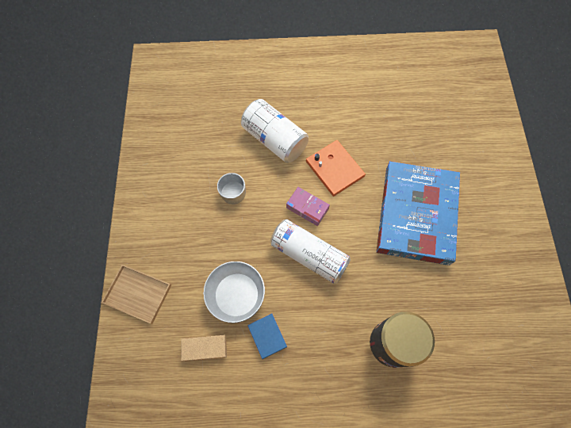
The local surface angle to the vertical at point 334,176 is 90 degrees.
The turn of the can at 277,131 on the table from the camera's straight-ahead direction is 44 degrees.
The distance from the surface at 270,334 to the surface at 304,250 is 14.8 centimetres.
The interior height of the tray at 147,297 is 0.8 centimetres.
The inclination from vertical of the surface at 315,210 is 90 degrees.
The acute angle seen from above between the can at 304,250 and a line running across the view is 33 degrees.
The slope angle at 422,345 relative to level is 0 degrees.
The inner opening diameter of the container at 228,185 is 4.7 centimetres.
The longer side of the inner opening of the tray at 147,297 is 9.1 centimetres.
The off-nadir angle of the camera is 21 degrees.
